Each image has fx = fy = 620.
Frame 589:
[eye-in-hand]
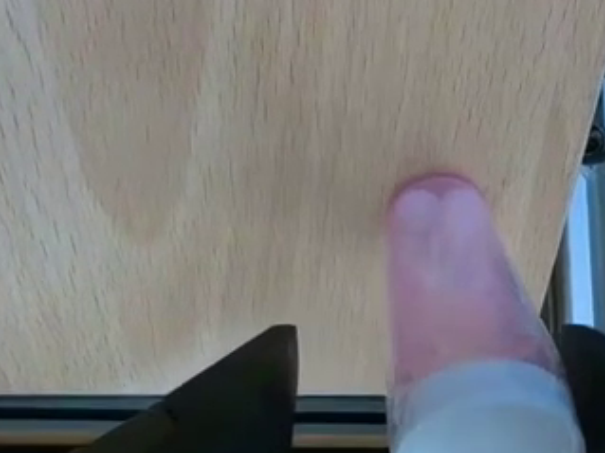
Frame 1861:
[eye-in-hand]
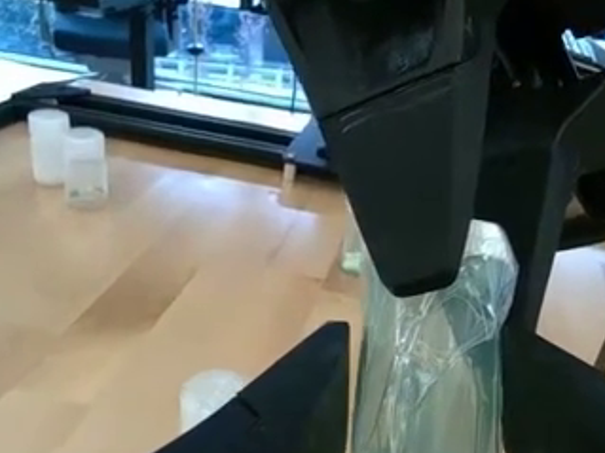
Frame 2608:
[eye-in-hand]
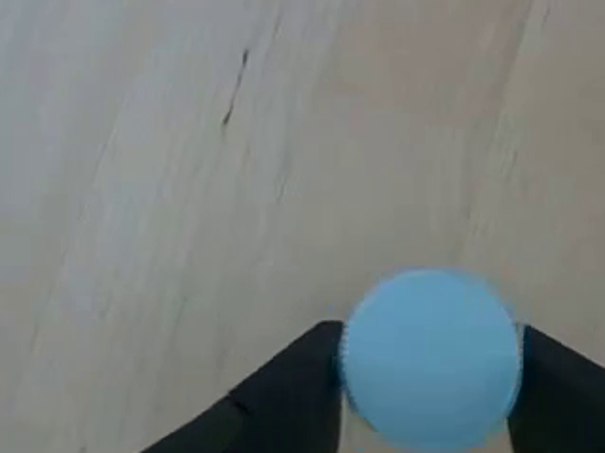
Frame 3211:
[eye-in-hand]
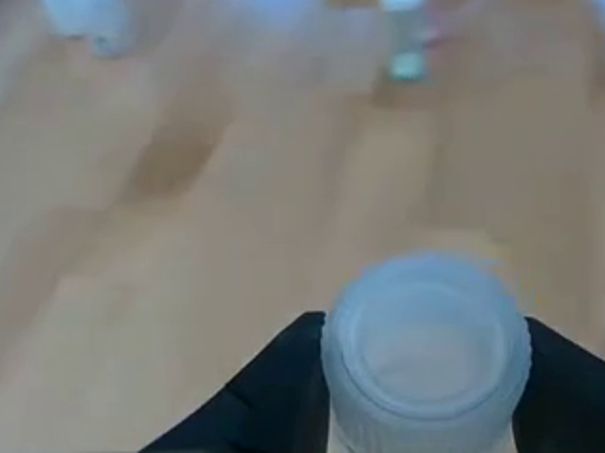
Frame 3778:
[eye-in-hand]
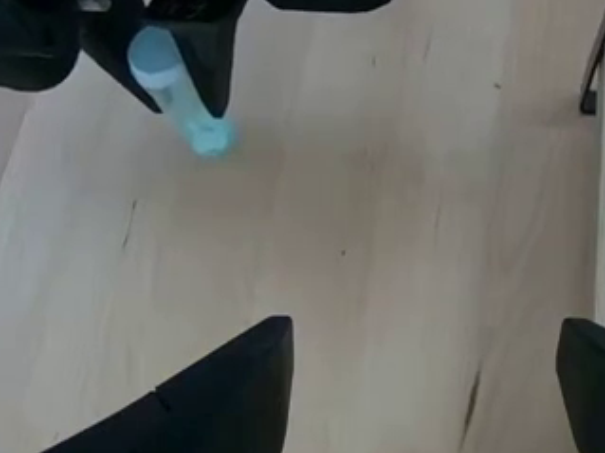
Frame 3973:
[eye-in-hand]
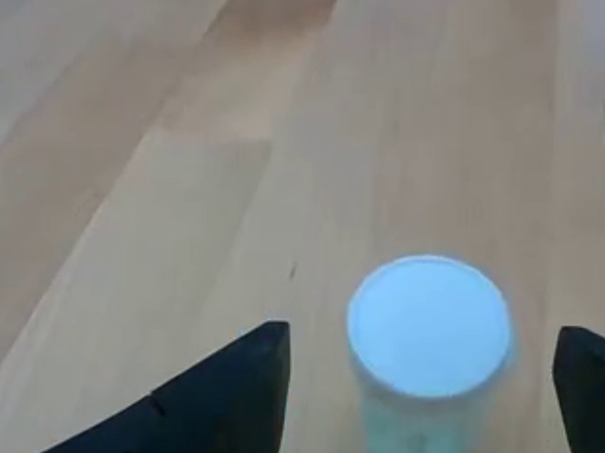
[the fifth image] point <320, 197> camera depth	0.279 meters
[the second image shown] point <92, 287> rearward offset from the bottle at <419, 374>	0.356 meters
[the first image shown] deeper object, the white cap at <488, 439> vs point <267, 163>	point <267, 163>
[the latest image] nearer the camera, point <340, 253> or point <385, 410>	point <385, 410>
